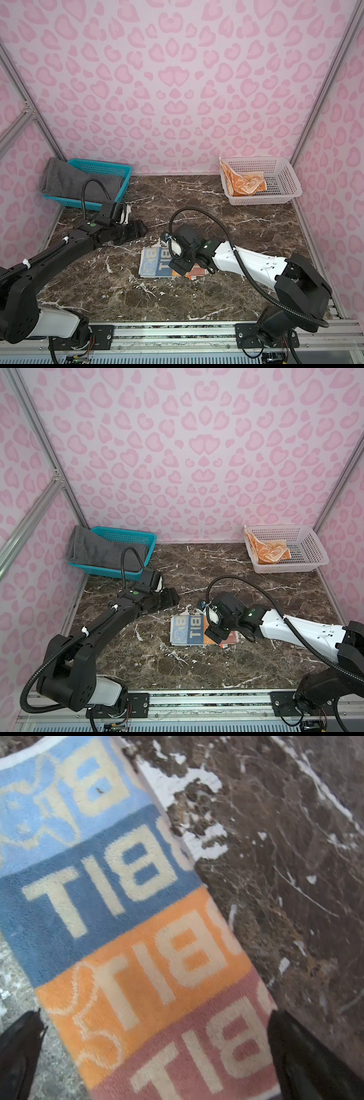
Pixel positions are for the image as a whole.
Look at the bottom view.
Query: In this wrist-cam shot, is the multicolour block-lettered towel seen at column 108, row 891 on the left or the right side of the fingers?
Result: The answer is left.
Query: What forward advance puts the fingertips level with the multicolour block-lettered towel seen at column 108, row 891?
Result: The multicolour block-lettered towel seen at column 108, row 891 is 8.1 centimeters ahead.
